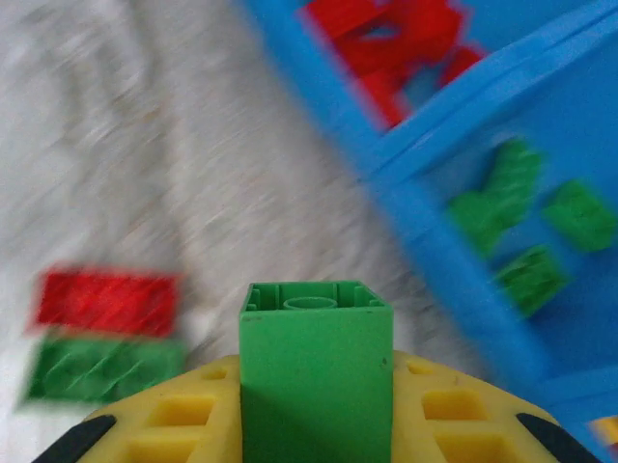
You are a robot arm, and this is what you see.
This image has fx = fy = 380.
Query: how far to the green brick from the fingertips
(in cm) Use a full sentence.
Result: The green brick is located 2.3 cm from the end effector's fingertips.
